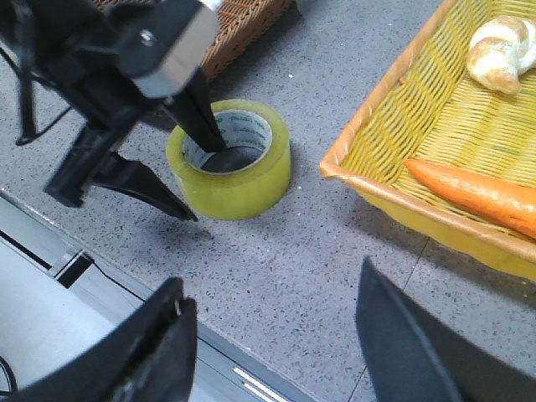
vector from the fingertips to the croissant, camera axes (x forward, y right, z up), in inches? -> [11.0, 8.7, 6.4]
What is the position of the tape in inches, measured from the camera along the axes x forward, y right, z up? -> [13.5, -1.2, -0.1]
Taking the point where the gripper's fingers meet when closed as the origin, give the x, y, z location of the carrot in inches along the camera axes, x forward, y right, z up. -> [7.2, 6.7, 0.9]
